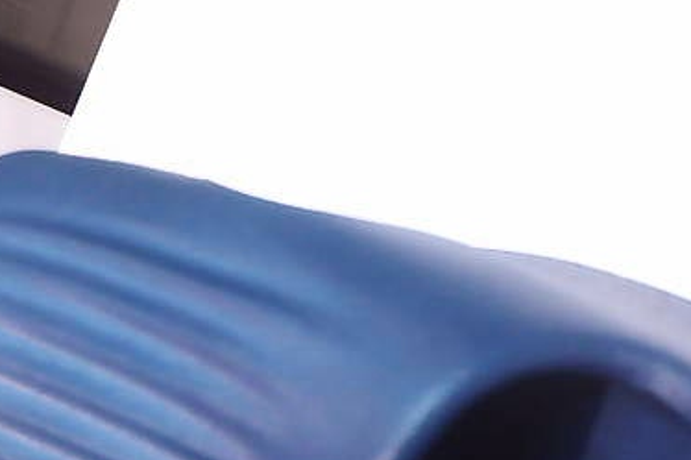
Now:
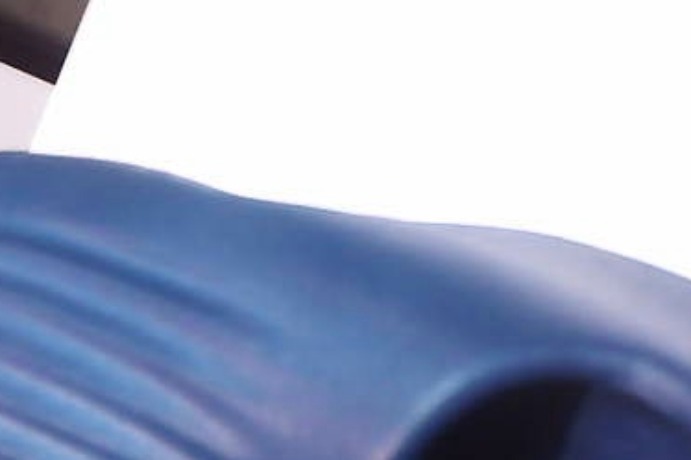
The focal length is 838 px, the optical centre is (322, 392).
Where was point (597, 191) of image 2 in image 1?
[544, 189]
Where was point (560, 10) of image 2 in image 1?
[515, 31]
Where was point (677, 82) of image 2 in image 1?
[610, 91]
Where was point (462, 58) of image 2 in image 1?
[433, 76]
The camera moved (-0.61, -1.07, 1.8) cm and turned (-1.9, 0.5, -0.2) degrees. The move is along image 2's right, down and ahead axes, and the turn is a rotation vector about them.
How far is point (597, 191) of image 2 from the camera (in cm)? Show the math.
Same point in image 1: (544, 189)
Lens distortion: small
Corrected for the turn = (544, 189) rotated by (1.9, -0.5, 0.2) degrees = (539, 161)
Disparity in x = 539 - 597 = -58 px
Pixels from centre = 539 - 322 = 217 px
Depth = (focal length * move right - pixels from centre * move ahead) / disparity = (838 * (-0.61) - 217 * 1.8) / (-58) = (-511.18 - 390.6) / (-58) = -901.78 / (-58) = 15.5 cm
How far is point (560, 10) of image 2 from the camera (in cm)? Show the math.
Same point in image 1: (515, 31)
Lens distortion: small
Corrected for the turn = (515, 31) rotated by (1.9, -0.5, 0.2) degrees = (511, -1)
Disparity in x = 511 - 560 = -49 px
Pixels from centre = 511 - 322 = 189 px
Depth = (focal length * move right - pixels from centre * move ahead) / disparity = (838 * (-0.61) - 189 * 1.8) / (-49) = (-511.18 - 340.2) / (-49) = -851.38 / (-49) = 17.4 cm
